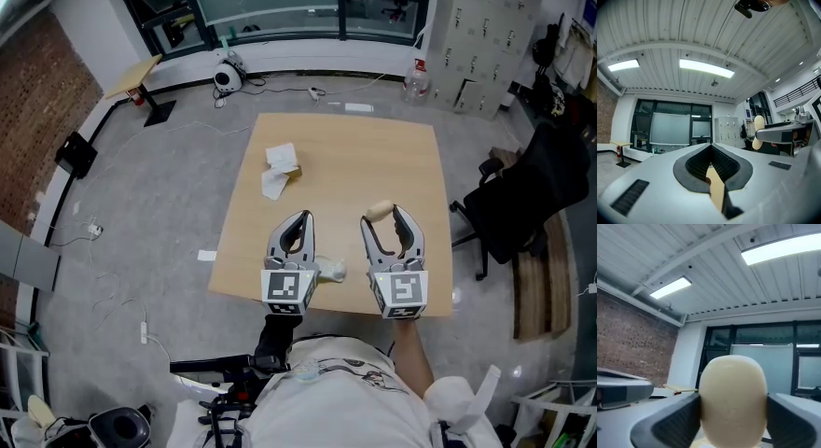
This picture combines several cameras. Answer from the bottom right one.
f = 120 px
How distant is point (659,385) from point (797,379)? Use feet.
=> 12.5
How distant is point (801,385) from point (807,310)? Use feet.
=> 4.9
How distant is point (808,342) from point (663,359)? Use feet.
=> 13.1
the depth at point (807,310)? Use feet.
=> 6.3
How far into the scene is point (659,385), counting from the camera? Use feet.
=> 12.4
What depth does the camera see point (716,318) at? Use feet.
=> 11.0
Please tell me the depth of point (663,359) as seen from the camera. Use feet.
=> 13.0
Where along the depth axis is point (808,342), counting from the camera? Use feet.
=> 6.7
